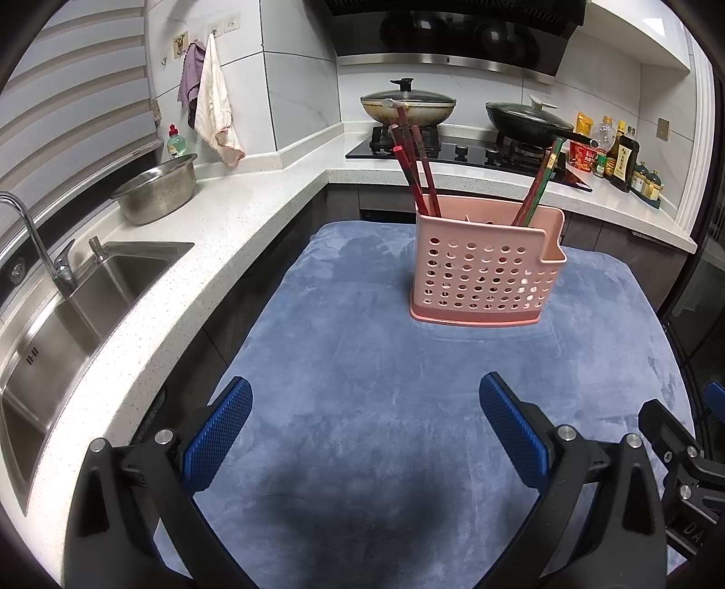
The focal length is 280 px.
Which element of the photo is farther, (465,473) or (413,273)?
(413,273)

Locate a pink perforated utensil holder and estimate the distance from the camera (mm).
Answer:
[487,276], 284 mm

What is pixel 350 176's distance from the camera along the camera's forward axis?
0.667m

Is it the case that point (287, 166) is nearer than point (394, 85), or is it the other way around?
point (287, 166)

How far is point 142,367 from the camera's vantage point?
23.0 centimetres

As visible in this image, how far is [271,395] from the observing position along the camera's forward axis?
0.283m

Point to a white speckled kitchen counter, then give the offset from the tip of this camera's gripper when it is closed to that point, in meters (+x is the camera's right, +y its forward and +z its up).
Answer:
(217, 235), offset (-0.254, 0.304, 0.137)

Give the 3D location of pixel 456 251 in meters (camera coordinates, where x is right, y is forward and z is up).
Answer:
(0.096, 0.271, 0.044)

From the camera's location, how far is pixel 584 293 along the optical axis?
35.8 centimetres

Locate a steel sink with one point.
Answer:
[68, 308]

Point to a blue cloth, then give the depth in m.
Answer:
(363,408), 0.268 m

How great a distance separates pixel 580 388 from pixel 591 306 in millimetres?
168

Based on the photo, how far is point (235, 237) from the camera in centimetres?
42.2

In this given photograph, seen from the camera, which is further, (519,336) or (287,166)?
(287,166)

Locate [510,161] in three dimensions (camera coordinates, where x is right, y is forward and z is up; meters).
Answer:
(0.458, 0.707, 0.410)

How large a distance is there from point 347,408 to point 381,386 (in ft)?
0.142

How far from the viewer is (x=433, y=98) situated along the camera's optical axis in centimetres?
68.8

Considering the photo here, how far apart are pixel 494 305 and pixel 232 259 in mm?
364

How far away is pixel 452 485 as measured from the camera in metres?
0.200

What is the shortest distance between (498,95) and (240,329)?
48.27 inches

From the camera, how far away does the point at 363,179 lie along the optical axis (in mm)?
664

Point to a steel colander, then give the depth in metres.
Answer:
(156, 195), 0.505 metres
